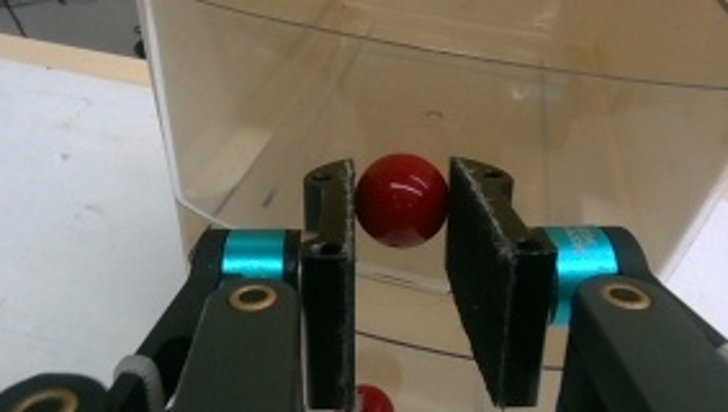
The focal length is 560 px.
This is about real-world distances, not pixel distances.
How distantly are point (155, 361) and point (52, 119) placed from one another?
34.4 centimetres

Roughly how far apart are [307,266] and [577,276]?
0.037 meters

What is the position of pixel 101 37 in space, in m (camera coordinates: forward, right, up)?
(1.868, -0.903, 0.580)

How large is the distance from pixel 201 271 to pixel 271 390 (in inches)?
1.20

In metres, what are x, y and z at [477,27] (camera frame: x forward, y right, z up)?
(0.282, 0.057, 0.091)

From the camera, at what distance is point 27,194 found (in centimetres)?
29.5

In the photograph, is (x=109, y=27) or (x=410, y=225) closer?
(x=410, y=225)

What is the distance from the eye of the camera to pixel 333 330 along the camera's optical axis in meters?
0.078

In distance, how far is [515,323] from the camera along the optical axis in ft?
0.256

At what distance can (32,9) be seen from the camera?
2008mm

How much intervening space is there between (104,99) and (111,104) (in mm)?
11

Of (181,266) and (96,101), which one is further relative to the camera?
(96,101)

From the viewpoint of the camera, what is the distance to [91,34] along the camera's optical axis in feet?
6.186

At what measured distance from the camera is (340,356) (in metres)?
0.079

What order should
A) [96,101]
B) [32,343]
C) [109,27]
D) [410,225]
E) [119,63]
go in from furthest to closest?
[109,27] > [119,63] > [96,101] > [32,343] > [410,225]

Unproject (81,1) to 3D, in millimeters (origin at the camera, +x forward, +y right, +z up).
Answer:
(2106, -1103, 798)

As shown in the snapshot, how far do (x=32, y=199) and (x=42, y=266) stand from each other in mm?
54

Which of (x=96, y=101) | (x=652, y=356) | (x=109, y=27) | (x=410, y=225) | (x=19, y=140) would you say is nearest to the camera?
(x=652, y=356)

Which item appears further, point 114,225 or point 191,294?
point 114,225

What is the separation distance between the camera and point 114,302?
0.803ft

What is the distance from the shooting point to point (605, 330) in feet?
0.207

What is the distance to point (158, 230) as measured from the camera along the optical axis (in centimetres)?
28.2

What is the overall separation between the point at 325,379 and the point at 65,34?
7.059ft
